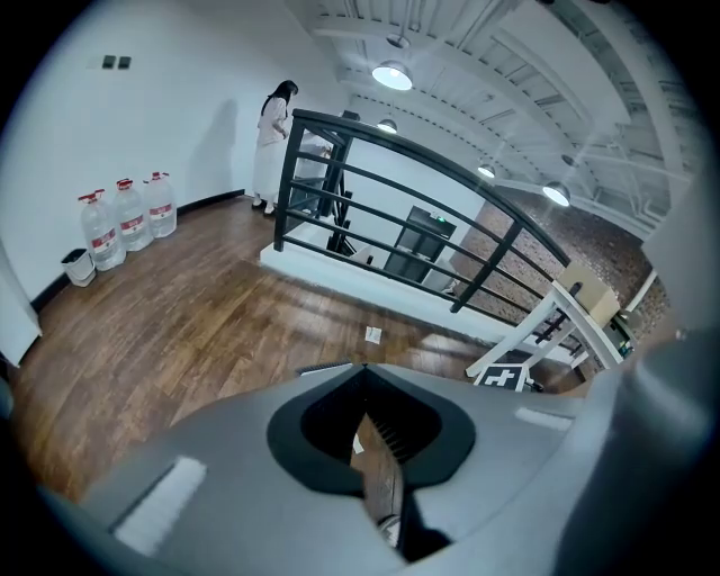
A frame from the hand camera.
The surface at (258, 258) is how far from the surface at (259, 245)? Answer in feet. Approx. 0.6 feet
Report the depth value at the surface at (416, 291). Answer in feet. Approx. 4.4 feet
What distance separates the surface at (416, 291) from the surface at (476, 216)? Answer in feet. Approx. 19.2 feet
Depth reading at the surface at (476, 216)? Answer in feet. Approx. 16.9 feet
